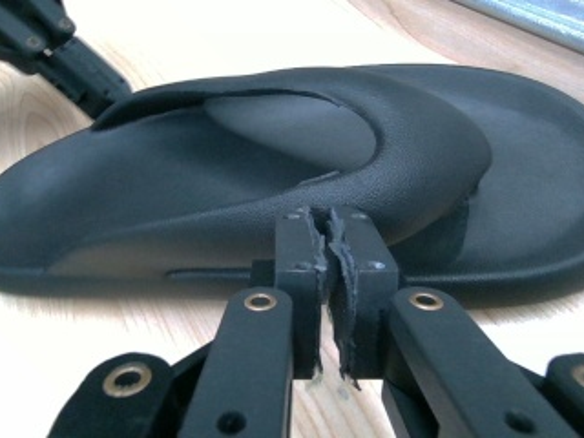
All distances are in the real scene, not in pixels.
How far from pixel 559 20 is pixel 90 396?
23.5 centimetres

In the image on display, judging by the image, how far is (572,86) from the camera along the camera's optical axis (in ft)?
0.575

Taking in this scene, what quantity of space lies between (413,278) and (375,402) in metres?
0.043

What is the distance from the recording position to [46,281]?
176 mm

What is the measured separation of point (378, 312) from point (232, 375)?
0.034m

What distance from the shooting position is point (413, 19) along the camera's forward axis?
22.4 cm

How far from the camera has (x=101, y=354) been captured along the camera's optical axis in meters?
0.166

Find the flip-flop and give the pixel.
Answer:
(221,172)

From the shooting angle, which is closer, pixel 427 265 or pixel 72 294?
pixel 427 265

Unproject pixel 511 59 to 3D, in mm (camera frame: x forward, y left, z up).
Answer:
(192, -106, 77)

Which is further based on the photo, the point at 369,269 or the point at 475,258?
the point at 475,258

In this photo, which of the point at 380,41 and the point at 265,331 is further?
the point at 380,41

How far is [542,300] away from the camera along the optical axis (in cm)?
12.3

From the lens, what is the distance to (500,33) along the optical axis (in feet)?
0.663

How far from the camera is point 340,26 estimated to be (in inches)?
9.32

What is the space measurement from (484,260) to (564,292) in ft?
0.080

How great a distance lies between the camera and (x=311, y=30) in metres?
0.243

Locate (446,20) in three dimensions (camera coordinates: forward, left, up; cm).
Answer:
(21.7, -8.4, 10.8)
